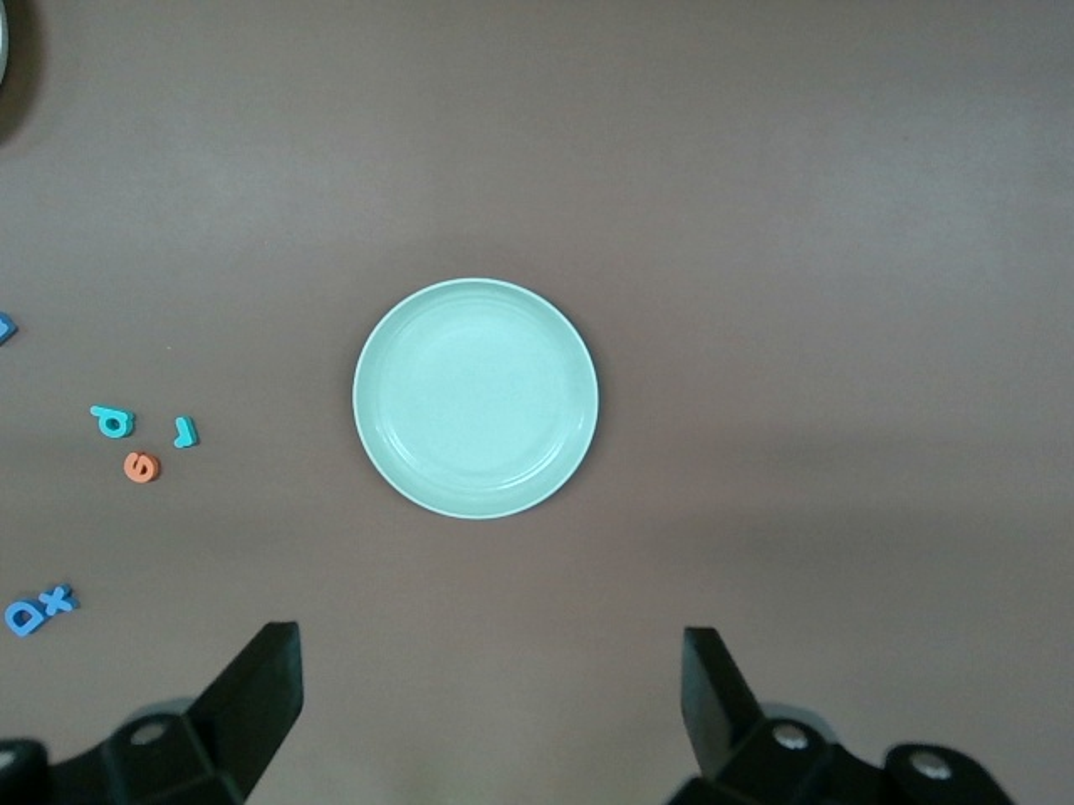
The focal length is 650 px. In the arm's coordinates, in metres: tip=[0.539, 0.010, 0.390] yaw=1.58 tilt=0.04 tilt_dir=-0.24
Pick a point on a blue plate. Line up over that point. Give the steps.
Blue plate: pixel (475, 378)
Going straight down, the gripper lands at: (528, 405)
Offset right in the picture ≈ -0.044 m
Offset up in the picture ≈ 0.022 m
Picture right, in the arm's axes = (cos(yaw), sin(yaw)) = (cos(1.58), sin(1.58)) = (-0.009, 1.000)
Picture up, in the arm's axes = (-sin(yaw), cos(yaw)) = (-1.000, -0.009)
Move = offset right × picture right + offset up × picture up = -0.044 × (-0.009, 1.000) + 0.022 × (-1.000, -0.009) = (-0.022, -0.044) m
Target = tip + move = (0.539, 0.010) + (-0.022, -0.044) = (0.517, -0.034) m
Distance to move = √((-0.022)² + (-0.044)²) = 0.049 m
Lined up to begin with (within 0.02 m)? 0.049 ≥ 0.02, so no
